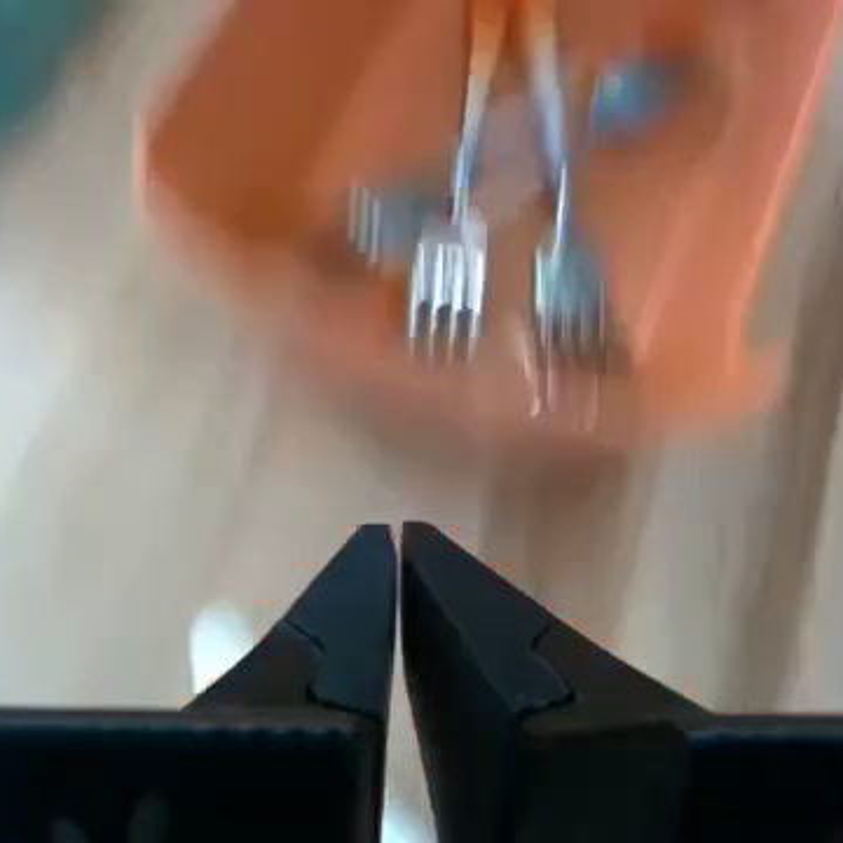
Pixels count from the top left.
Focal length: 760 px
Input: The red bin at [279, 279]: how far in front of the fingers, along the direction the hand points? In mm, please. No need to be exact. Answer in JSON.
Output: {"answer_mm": 142}
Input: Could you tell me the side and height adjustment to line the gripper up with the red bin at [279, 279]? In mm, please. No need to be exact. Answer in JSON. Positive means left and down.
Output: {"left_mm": 27, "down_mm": -18}
